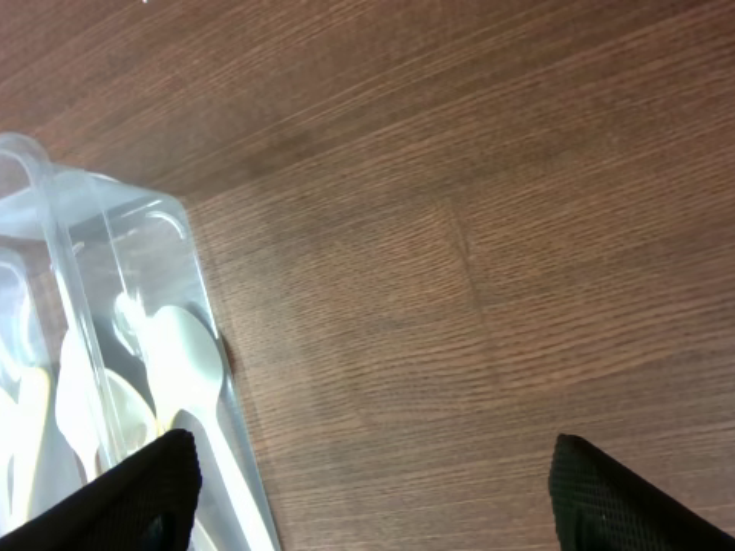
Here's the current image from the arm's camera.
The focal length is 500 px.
teleop check: sideways distance from claw to the container at (32,242)? No need to be exact. Write numbers in words.
Answer: Left: twenty-three centimetres
Need depth of the container at (32,242) from the camera. No need to be exact. Write numbers in words.
Answer: Thirty-two centimetres
